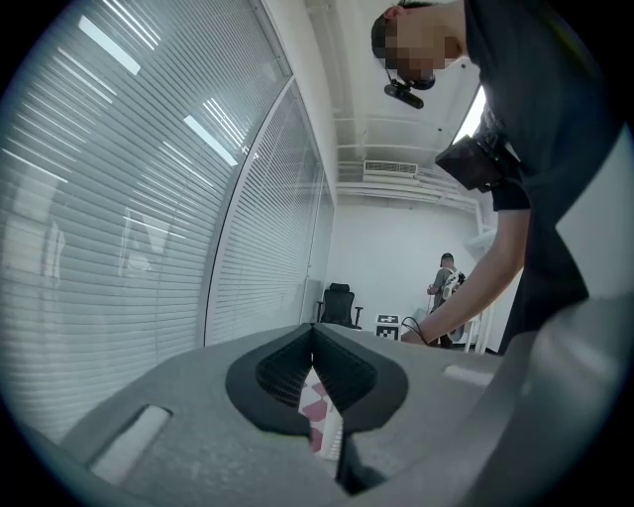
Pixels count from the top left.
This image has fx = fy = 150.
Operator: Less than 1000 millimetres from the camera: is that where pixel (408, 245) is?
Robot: Nope
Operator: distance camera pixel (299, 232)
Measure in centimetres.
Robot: 124.1 centimetres
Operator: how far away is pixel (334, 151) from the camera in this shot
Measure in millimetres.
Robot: 2201 millimetres
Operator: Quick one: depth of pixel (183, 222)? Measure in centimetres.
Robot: 34.9 centimetres
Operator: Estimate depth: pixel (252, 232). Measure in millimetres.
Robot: 664 millimetres
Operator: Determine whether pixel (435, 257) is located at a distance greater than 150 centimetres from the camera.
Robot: Yep
